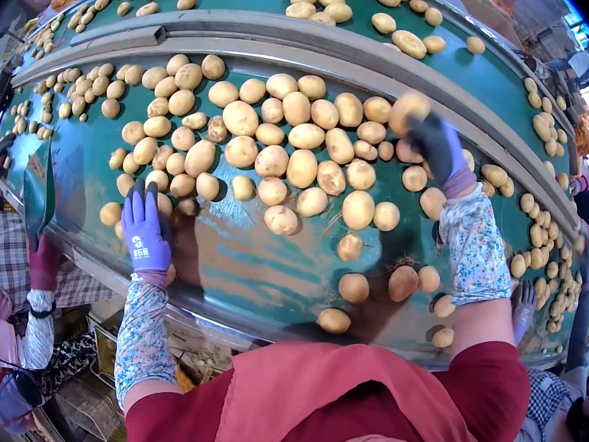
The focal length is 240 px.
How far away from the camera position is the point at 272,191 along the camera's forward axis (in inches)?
15.25

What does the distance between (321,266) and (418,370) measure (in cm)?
25.6

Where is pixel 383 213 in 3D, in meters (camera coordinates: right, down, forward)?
(0.156, -0.014, 0.392)

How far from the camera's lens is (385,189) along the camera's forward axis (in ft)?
1.407

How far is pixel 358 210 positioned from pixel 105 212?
0.504 m

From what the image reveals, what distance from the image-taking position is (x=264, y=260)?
1.402 ft

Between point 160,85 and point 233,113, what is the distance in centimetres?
20.2

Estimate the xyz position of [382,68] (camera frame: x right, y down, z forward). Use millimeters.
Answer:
(172, -296, 360)

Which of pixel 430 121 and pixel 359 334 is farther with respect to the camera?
pixel 359 334

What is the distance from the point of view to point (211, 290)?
0.423 m

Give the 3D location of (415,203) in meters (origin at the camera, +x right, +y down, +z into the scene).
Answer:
(0.243, -0.037, 0.428)

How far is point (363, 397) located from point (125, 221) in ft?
1.386

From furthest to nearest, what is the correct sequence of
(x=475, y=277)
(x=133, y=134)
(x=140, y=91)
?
(x=140, y=91)
(x=133, y=134)
(x=475, y=277)

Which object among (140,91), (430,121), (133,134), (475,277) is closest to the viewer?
(475,277)

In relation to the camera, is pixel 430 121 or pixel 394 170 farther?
pixel 394 170

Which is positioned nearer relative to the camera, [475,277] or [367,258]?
[475,277]

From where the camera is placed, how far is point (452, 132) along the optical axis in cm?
27.1

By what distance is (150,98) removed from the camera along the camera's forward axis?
1.440 ft

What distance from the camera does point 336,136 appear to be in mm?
393

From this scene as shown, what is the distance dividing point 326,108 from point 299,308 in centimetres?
36.9

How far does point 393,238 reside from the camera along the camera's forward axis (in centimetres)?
43.0

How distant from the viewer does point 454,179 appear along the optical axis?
0.264 metres

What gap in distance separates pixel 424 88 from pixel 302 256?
1.363 ft
